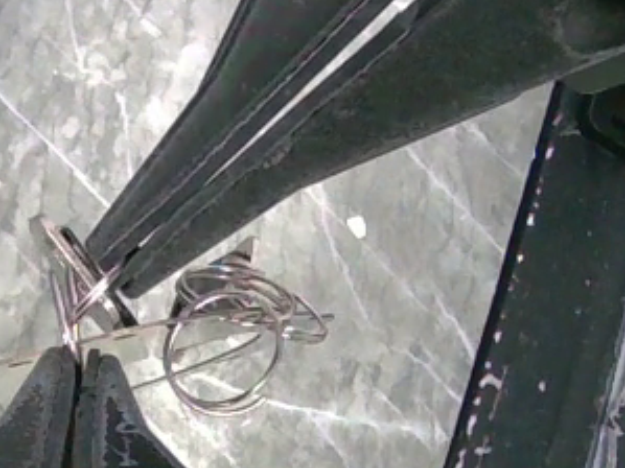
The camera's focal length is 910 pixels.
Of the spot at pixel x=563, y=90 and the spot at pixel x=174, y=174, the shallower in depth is the spot at pixel x=174, y=174.
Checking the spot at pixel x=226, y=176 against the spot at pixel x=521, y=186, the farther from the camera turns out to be the spot at pixel x=521, y=186.
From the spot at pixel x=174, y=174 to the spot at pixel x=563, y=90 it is 39.1 cm.
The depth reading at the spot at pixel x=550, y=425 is 42.9 cm.
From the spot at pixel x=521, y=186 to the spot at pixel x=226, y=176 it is 35.3 cm.
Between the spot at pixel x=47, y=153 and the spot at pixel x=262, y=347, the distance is 12.1 cm.
